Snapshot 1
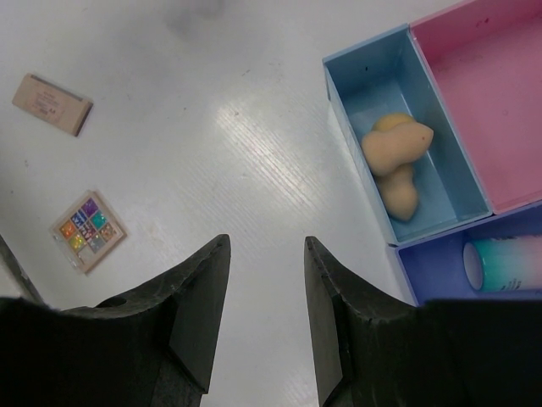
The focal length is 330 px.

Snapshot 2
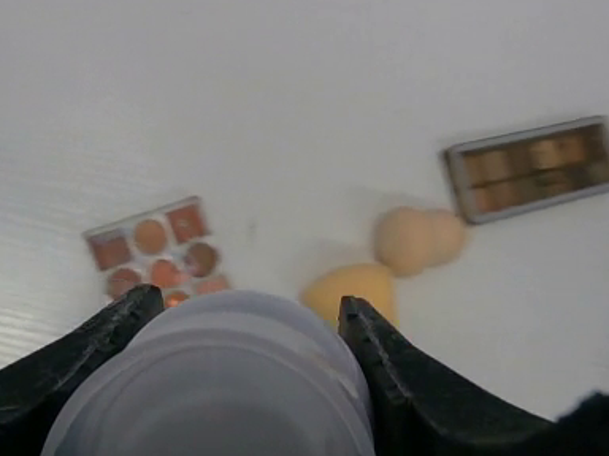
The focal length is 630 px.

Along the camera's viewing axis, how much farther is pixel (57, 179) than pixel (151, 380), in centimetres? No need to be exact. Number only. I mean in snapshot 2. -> 25
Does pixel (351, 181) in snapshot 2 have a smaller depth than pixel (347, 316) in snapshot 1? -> No.
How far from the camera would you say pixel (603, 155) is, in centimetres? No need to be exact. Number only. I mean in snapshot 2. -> 43
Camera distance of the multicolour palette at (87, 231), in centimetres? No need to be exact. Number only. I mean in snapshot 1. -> 39
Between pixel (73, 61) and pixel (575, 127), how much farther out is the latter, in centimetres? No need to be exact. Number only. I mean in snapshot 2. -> 9
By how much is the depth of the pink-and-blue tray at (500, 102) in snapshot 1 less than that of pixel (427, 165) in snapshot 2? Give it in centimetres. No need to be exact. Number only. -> 8
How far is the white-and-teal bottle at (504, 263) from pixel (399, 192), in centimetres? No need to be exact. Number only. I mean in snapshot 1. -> 10
